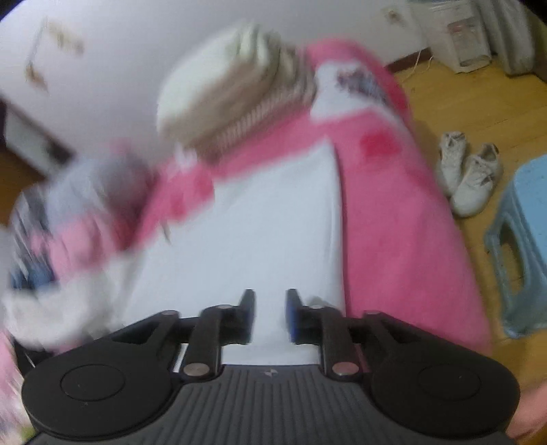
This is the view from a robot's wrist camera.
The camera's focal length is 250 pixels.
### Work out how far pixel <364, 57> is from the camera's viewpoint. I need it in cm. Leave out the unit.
43.3

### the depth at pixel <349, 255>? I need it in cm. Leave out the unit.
18.5

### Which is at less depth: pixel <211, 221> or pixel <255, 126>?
pixel <211, 221>

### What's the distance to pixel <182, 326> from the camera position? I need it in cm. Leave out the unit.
8.3

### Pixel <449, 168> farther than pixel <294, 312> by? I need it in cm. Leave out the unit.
48.6

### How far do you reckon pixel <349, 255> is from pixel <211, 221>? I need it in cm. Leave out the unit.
20.6

